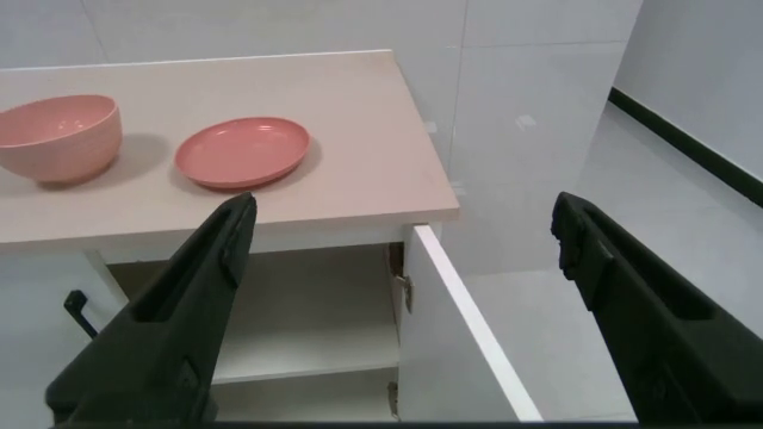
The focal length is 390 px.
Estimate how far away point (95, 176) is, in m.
0.48
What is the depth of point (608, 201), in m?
1.45
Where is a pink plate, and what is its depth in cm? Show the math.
Pixel: (247, 150)
Endpoints: (175, 158), (308, 148)
Apparent size = √((308 − 175)² + (158 − 148)²) = 133 px
Physical size ≈ 16.5 cm
Depth = focal length × physical size / apparent size = 390 × 16.5 / 133 = 48.4 cm
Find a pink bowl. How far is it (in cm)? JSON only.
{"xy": [80, 141], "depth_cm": 43.4}
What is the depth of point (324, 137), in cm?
53.6
